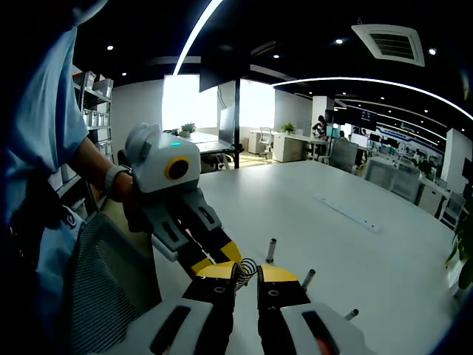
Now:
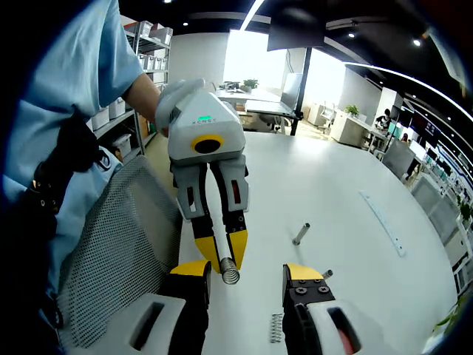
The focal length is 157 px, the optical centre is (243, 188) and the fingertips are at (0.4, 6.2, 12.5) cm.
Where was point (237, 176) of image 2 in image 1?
[201, 203]
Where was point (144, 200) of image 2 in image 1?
[114, 257]
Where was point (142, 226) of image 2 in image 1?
[118, 284]
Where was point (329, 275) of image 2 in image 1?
[313, 274]
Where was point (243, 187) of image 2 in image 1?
[211, 210]
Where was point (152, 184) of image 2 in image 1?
[118, 240]
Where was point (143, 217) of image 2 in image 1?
[117, 276]
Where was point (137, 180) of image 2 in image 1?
[103, 237]
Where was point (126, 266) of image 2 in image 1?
[114, 326]
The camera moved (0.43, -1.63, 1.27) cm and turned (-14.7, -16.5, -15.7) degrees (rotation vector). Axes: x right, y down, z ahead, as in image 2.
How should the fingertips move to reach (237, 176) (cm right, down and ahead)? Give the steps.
Match in image 1: (201, 203)
Lens distortion: too large to triangulate
Depth: about 16.1 cm
Right of the camera = (x - centre x) * depth / focal length = (237 - 243) * 16.1 / 157 = -0.6 cm
Down from the camera = (y - centre y) * depth / focal length = (176 - 188) * 16.1 / 157 = -1.2 cm
Offset = (right, down, depth) - fingertips = (-0.6, -1.2, 16.1) - (0.4, 6.2, 12.5) = (-1.0, -7.4, 3.6) cm
Would the fingertips close on that exact spot? no
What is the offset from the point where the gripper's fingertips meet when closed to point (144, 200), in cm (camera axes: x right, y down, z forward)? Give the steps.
Match in image 1: (114, 257)
Lens distortion: too large to triangulate
Depth: about 25.9 cm
Right of the camera: about -19.2 cm
Down from the camera: about 2.3 cm
Offset = (right, down, depth) - fingertips = (-19.2, 2.3, 25.9) - (0.4, 6.2, 12.5) = (-19.6, -3.9, 13.4) cm
Would the fingertips close on that exact spot? no
